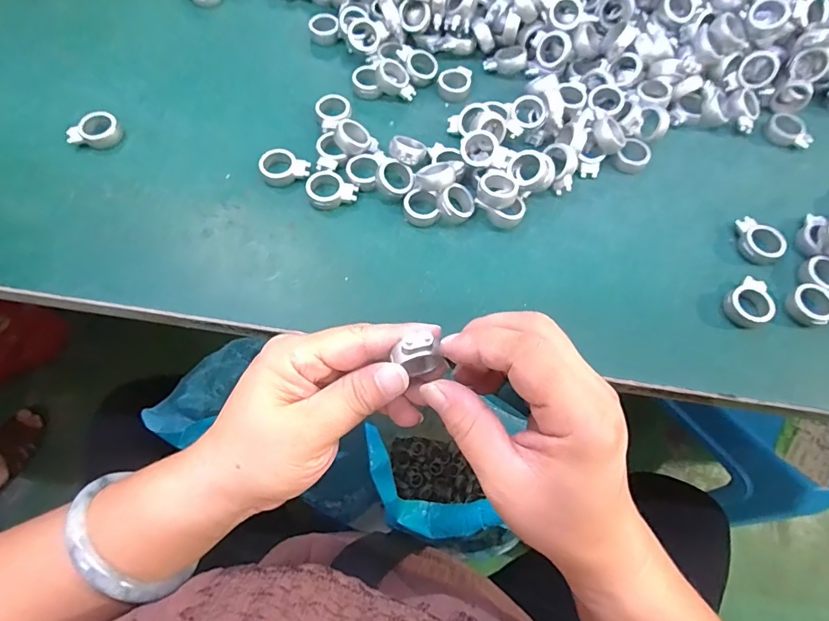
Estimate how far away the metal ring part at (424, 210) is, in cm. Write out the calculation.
Edge pixels: (419, 188), (419, 227)
True span ≈ 2.7 cm
Span in the image = 227 − 188 = 39 px
Focal length ≈ 450 px
Distance = focal length × true span ÷ span in the image = 450 × 2.7 ÷ 39 = 31.2 cm
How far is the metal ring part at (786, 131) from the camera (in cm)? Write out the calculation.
Edge pixels: (765, 135), (811, 135)
True span ≈ 3.5 cm
Span in the image = 811 − 765 = 46 px
Distance = focal length × true span ÷ span in the image = 450 × 3.5 ÷ 46 = 34.2 cm
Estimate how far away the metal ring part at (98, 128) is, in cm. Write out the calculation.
Edge pixels: (65, 132), (123, 132)
True span ≈ 4.1 cm
Span in the image = 123 − 65 = 58 px
Distance = focal length × true span ÷ span in the image = 450 × 4.1 ÷ 58 = 31.8 cm
